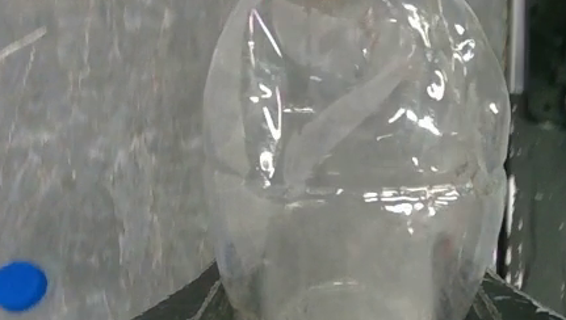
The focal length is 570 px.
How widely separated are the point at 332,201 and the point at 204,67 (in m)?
0.39

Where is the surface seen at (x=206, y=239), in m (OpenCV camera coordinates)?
(-0.050, 0.053, 0.389)

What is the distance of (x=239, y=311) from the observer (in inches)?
3.99

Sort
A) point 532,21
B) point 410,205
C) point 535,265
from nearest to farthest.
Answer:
point 410,205, point 535,265, point 532,21

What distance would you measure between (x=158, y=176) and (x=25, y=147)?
0.10 m

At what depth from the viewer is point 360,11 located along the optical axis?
0.290ft

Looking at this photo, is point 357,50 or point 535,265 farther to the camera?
point 535,265

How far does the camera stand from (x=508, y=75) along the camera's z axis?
1.459 ft

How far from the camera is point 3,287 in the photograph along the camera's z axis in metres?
0.37

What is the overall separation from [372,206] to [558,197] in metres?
0.36

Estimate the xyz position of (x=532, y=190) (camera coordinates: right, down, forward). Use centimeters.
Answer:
(18.1, 2.2, 39.2)

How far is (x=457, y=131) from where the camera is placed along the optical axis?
0.09 metres

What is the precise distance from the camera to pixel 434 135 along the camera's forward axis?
3.29 inches

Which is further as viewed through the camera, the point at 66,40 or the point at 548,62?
the point at 66,40

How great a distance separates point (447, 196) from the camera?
0.08m

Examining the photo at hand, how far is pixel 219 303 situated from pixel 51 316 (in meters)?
0.31

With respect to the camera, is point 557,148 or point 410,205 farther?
point 557,148

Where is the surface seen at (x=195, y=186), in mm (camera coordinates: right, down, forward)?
(-60, 19, 408)

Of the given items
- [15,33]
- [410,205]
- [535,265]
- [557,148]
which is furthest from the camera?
[15,33]

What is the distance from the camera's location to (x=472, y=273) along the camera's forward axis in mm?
88

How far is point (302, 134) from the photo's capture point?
0.282 feet

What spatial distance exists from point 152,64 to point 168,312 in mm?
386
